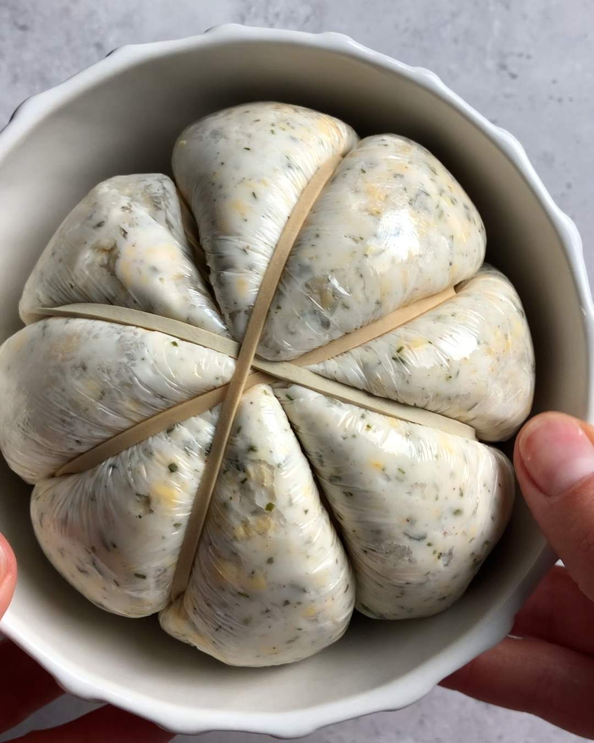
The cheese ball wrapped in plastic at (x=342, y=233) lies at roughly 24.0 cm from the camera.
